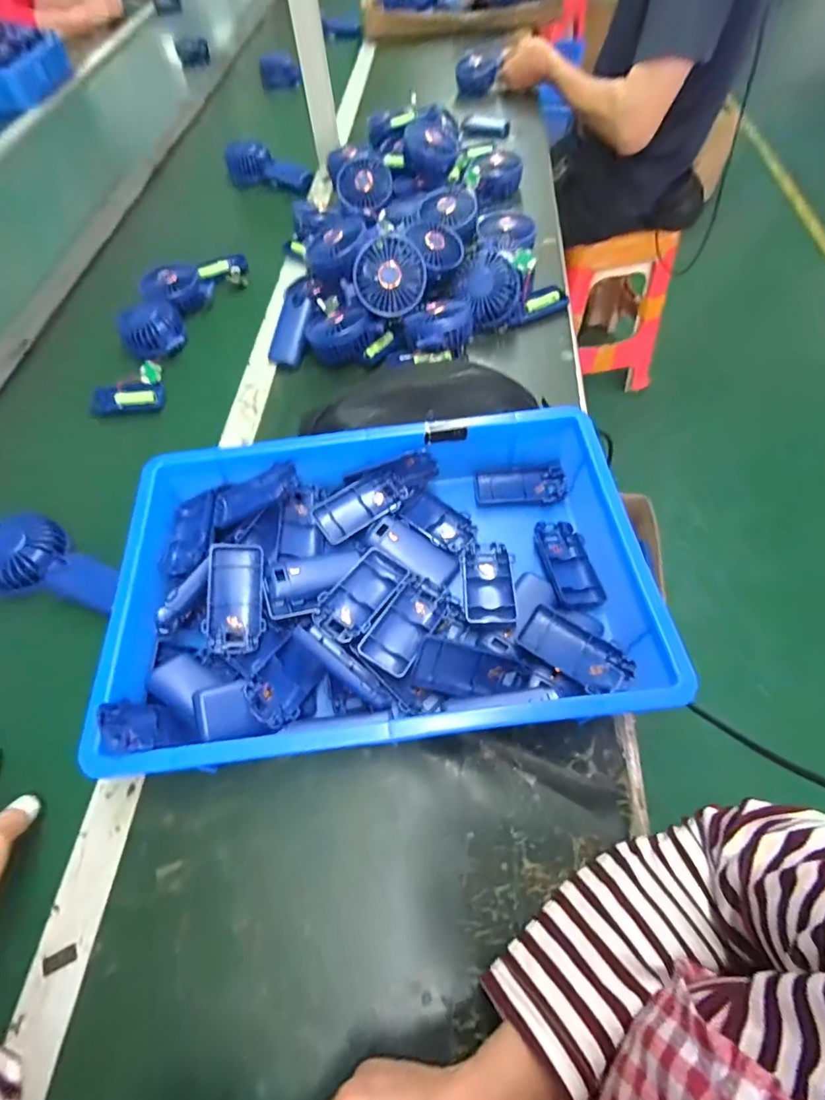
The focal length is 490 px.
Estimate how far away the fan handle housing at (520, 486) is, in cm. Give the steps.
Endpoints: (475, 493), (567, 483)
Physical size ≈ 10.1 cm
Size in the image = √((567 - 475)² + (493 - 483)²) = 93 px
Depth = focal length · physical size / size in the image = 490 · 10.1 / 93 = 53.2 cm
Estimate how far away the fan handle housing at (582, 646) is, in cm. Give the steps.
Endpoints: (530, 616), (629, 682)
Physical size ≈ 10.2 cm
Size in the image = √((629 - 530)² + (682 - 616)²) = 119 px
Depth = focal length · physical size / size in the image = 490 · 10.2 / 119 = 42.0 cm
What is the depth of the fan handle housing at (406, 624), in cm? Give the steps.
Endpoints: (430, 588), (375, 669)
Physical size ≈ 8.8 cm
Size in the image = √((430 - 375)² + (669 - 588)²) = 98 px
Depth = focal length · physical size / size in the image = 490 · 8.8 / 98 = 44.0 cm
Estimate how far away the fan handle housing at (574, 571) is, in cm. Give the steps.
Endpoints: (548, 522), (586, 610)
Physical size ≈ 9.2 cm
Size in the image = √((586 - 548)² + (610 - 522)²) = 96 px
Depth = focal length · physical size / size in the image = 490 · 9.2 / 96 = 47.0 cm
